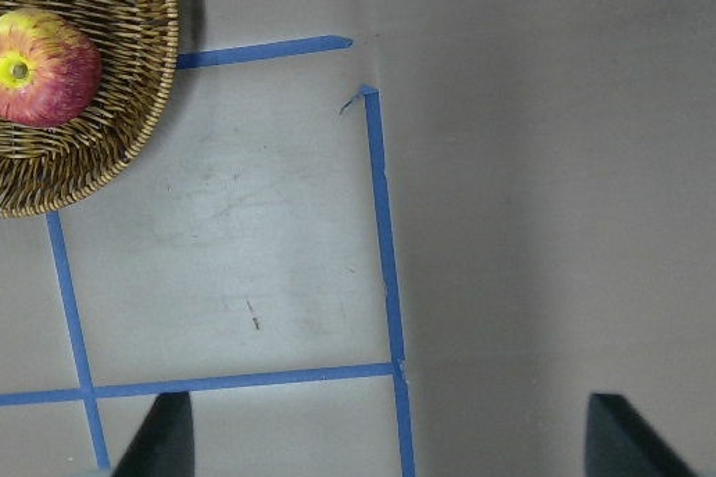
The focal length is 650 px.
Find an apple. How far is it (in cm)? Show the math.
Position in the image: (36, 67)
Opposite edges: (11, 119), (62, 17)
Apparent size = sqrt((62 - 11)**2 + (119 - 17)**2) = 114 px
True size ~ 6.8 cm
Distance from the camera = focal length * true size / apparent size = 650 * 6.8 / 114 = 38.8 cm
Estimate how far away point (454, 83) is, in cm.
43.4
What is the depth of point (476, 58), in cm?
42.9
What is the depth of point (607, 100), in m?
0.431
